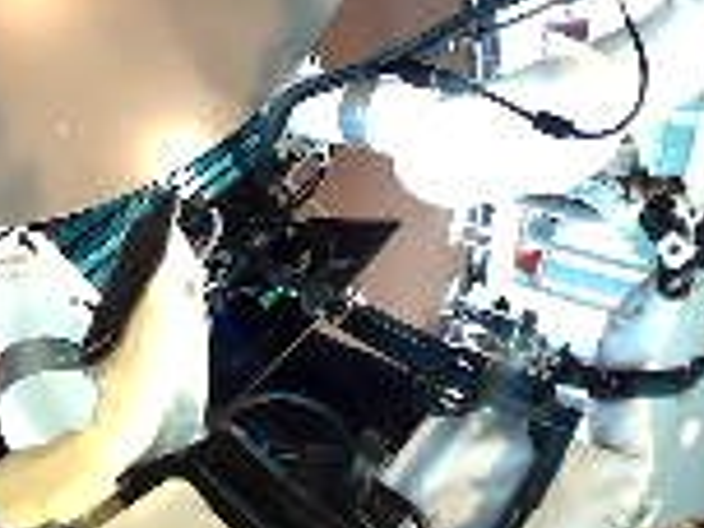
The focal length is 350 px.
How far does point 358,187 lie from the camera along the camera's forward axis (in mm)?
2139

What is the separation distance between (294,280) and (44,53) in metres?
0.297

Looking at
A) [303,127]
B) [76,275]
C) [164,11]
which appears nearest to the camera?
[164,11]

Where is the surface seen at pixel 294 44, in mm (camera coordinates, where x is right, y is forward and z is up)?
(-61, 347, 250)

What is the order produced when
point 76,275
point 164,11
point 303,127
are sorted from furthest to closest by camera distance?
point 303,127, point 76,275, point 164,11

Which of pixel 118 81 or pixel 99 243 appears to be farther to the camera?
pixel 99 243

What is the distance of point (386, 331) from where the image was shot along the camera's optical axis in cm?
82.0

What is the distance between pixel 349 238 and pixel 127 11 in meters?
0.411

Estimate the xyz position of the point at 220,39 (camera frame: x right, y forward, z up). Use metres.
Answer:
(-0.124, 0.270, 0.208)

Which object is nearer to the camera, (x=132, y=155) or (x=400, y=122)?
(x=132, y=155)

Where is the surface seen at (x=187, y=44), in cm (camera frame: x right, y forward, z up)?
(-14.7, 24.7, 19.0)

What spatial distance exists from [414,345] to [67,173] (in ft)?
2.325

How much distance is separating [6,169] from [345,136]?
1.210ft

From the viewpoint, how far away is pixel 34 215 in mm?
217

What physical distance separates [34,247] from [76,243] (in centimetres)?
5.3

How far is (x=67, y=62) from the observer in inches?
6.94

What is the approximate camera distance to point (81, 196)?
24.2 cm

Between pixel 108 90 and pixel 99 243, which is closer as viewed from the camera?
pixel 108 90

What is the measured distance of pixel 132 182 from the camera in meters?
0.275

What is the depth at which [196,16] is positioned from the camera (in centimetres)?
23.9

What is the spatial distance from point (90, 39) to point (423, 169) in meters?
0.327

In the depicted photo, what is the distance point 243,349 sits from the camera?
0.443m

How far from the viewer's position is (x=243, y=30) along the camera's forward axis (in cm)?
28.5
